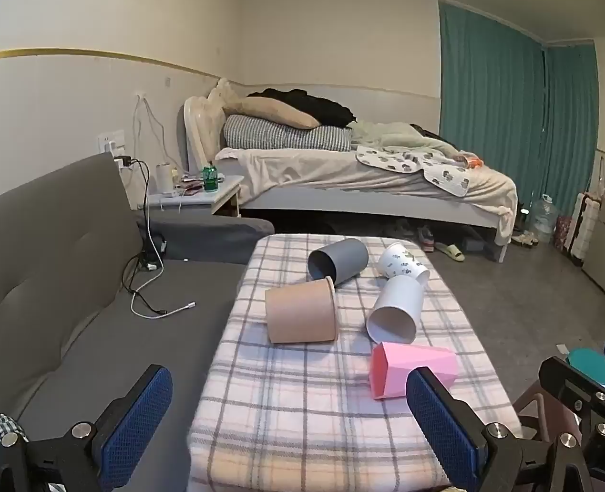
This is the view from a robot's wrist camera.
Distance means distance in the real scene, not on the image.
Prompt: How far is the point at [303, 317] to the point at [314, 193]? A rough figure will do. Answer in a sentence.
Response: The segment joining the point at [303, 317] and the point at [314, 193] has a length of 1.4 m.

Prompt: Do you think the point at [221, 398] or the point at [204, 113] is closer to the camera? Answer in a sentence.
Response: Weighing the point at [221, 398] against the point at [204, 113] for camera distance, the nearer is the point at [221, 398].

Prompt: Please tell me the depth of the point at [439, 120] as seen from the camera. A rough figure will do. Answer in a sentence.
Response: Seen from the camera, the point at [439, 120] lies at a depth of 2.8 m.

Prompt: What's the depth to the point at [529, 272]? A rough figure will do. Answer in a sentence.
Response: The distance between the lens and the point at [529, 272] is 1.7 m.

Prompt: Between the point at [204, 113] and the point at [221, 398], what's the distance? A rough figure will do. Answer in a sentence.
Response: The segment joining the point at [204, 113] and the point at [221, 398] has a length of 1.8 m.

